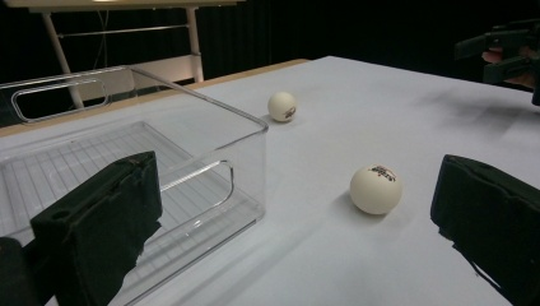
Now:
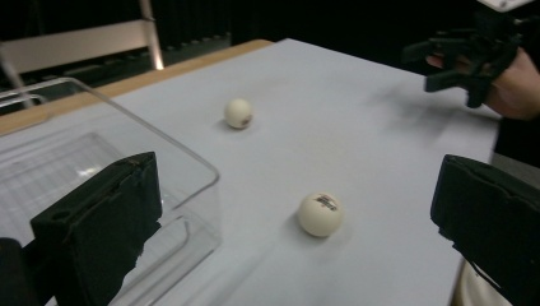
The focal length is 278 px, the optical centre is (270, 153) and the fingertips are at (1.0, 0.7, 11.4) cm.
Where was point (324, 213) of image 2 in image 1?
[380, 184]
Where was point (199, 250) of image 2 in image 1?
[240, 220]
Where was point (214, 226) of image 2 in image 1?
[257, 199]
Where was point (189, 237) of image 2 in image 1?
[229, 208]
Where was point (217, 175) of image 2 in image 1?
[265, 126]
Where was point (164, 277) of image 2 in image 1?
[203, 239]
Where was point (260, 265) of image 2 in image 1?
[307, 239]
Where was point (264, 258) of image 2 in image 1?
[311, 232]
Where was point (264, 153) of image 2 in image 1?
[309, 142]
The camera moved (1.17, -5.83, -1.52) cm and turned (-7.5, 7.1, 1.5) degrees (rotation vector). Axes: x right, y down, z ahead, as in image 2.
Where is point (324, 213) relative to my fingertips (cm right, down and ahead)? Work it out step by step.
Same point in image 1: (380, 184)
Lens distortion: small
Corrected for the turn = (380, 184) rotated by (7.5, -7.1, -1.5) degrees = (342, 145)
Disparity in y = 145 - 213 = -68 px
Pixels from centre = 145 - 153 = -8 px
Depth = (focal length × move down - pixels from centre × move ahead) / disparity = (278 × (-5.83) - (-8) × (-1.52)) / (-68) = (-1620.74 - 12.16) / (-68) = -1632.9 / (-68) = 24.0 cm
Right of the camera = (x - centre x) × depth / focal length = (324 - 270) × 24.0 / 278 = 4.7 cm
Down from the camera = (y - centre y) × depth / focal length = (213 - 153) × 24.0 / 278 = 5.2 cm
Offset = (right, down, depth) - fingertips = (4.7, 5.2, 24.0) - (1.0, 0.7, 11.4) = (3.7, 4.5, 12.6) cm
Is that point where the fingertips would close? no
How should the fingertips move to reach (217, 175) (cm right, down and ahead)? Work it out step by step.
Same point in image 1: (265, 126)
Lens distortion: small
Corrected for the turn = (265, 126) rotated by (7.5, -7.1, -1.5) degrees = (229, 89)
Disparity in y = 89 - 175 = -86 px
Pixels from centre = 89 - 153 = -64 px
Depth = (focal length × move down - pixels from centre × move ahead) / disparity = (278 × (-5.83) - (-64) × (-1.52)) / (-86) = (-1620.74 - 97.28) / (-86) = -1718.02 / (-86) = 20.0 cm
Right of the camera = (x - centre x) × depth / focal length = (217 - 270) × 20.0 / 278 = -3.8 cm
Down from the camera = (y - centre y) × depth / focal length = (175 - 153) × 20.0 / 278 = 1.6 cm
Offset = (right, down, depth) - fingertips = (-3.8, 1.6, 20.0) - (1.0, 0.7, 11.4) = (-4.8, 0.9, 8.6) cm
Is that point where the fingertips would close? no
